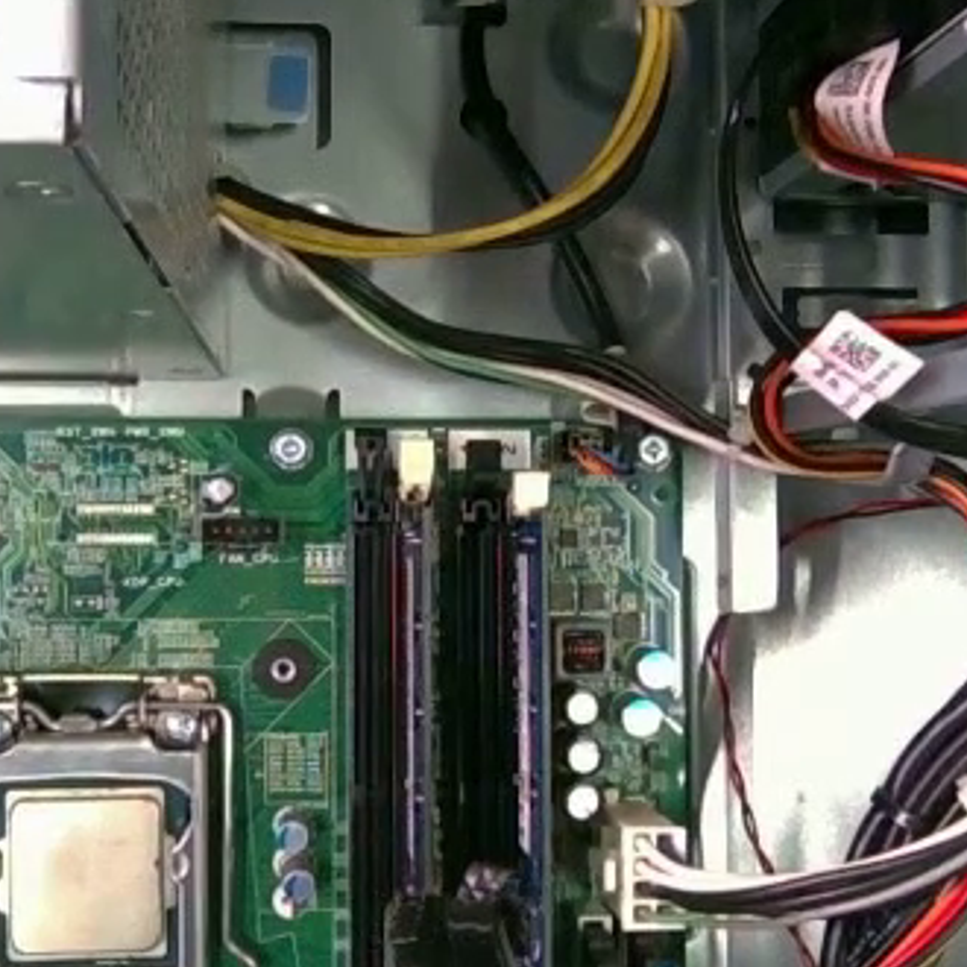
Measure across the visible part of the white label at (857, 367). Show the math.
Real size ≈ 1.3 cm
Edges: (818, 336), (892, 394)
Size in the image = √((892 − 818)² + (394 − 336)²) = 94 px
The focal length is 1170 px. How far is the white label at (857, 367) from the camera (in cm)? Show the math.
Depth = focal length × real size ÷ size in the image = 1170 × 1.3 ÷ 94 = 16.2 cm
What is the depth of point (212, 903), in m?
0.225
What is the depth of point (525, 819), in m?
0.214
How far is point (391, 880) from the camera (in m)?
0.221
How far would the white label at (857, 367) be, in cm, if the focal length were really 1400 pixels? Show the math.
Depth = focal length × real size ÷ size in the image = 1400 × 1.3 ÷ 94 = 19.4 cm
